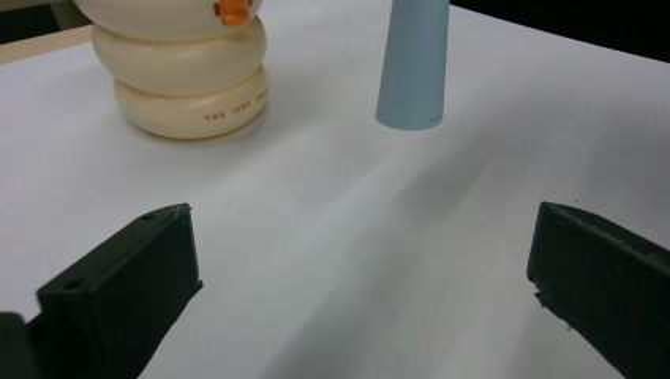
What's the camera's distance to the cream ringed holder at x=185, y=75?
19.6 cm
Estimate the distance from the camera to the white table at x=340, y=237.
18.8 cm
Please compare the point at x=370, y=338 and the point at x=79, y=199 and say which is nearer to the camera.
the point at x=370, y=338
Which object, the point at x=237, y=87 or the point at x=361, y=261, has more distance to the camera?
the point at x=237, y=87
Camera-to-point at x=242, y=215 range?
19.3 cm
